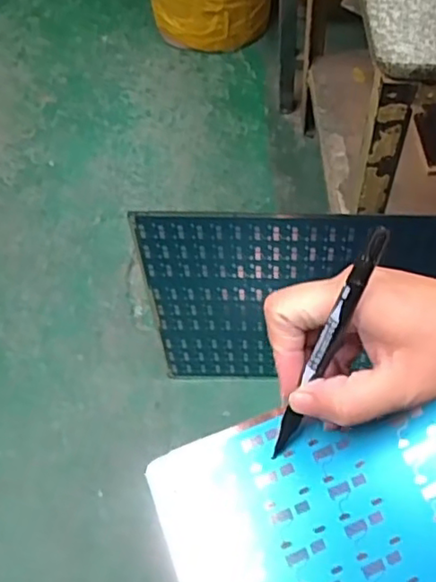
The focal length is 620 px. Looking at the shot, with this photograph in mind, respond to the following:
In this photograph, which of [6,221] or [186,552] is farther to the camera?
[6,221]

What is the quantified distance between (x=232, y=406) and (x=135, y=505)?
0.17 meters

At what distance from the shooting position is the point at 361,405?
0.875 feet

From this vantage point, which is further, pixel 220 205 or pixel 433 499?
pixel 220 205

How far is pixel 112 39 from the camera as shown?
1.14 meters

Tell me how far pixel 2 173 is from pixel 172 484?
0.83 m

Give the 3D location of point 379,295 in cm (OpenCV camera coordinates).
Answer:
(7.2, 0.2, 26.8)

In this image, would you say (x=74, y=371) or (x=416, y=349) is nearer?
(x=416, y=349)

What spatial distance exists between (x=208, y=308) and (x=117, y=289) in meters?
0.23

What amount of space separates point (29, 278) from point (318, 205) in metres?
0.44

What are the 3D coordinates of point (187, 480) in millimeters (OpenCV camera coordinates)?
(-14, 93, 320)

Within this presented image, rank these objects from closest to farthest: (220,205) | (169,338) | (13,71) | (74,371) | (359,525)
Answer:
(359,525) → (169,338) → (74,371) → (220,205) → (13,71)

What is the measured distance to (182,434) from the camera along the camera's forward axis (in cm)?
83.1

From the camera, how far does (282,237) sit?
62.6cm

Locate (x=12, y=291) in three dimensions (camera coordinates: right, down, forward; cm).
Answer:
(-28.8, -0.2, 94.5)

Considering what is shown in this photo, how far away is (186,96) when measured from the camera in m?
1.09

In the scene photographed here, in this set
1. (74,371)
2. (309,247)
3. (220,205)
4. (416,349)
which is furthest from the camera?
(220,205)

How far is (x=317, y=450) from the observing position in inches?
12.59

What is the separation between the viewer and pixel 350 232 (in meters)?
0.62

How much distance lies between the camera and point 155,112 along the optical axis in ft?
3.54

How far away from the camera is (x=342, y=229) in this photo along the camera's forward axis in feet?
2.01

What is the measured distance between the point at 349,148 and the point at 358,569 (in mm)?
643

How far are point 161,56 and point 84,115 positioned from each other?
184mm
